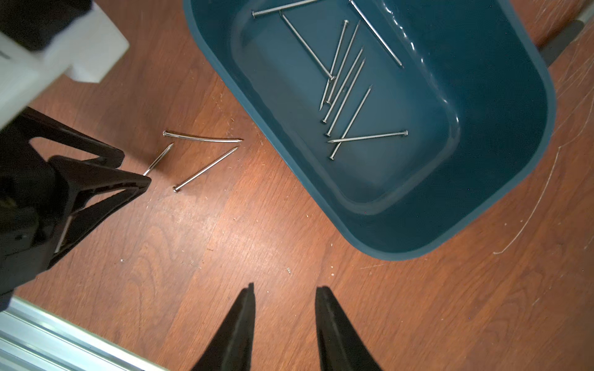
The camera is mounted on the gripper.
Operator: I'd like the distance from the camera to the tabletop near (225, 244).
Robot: Looks like 20.8 centimetres.
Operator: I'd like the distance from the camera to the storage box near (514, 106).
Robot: Looks like 14.7 centimetres.
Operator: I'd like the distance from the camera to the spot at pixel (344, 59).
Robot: Looks like 18.4 centimetres.
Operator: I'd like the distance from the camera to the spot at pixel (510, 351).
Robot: Looks like 22.6 centimetres.
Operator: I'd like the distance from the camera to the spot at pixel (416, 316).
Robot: Looks like 21.9 centimetres.
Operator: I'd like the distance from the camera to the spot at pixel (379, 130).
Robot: Looks like 19.3 centimetres.
